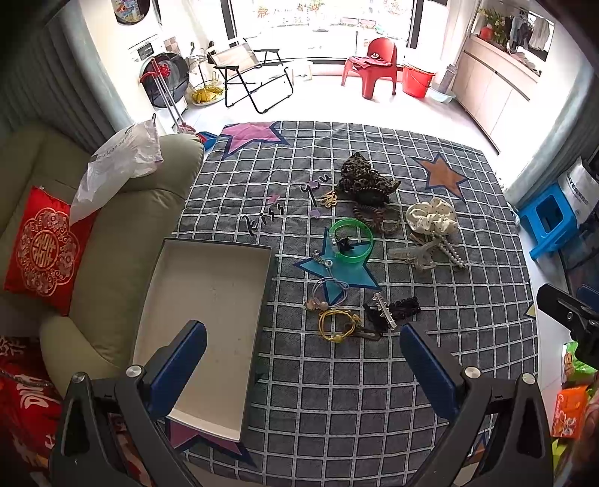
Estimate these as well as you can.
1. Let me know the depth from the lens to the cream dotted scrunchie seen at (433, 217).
It's 34.8 cm away.
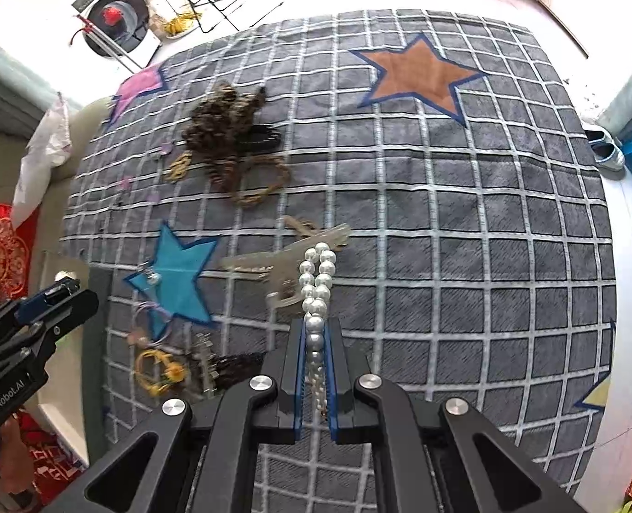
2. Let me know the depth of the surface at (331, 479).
It's 18.4 cm away.
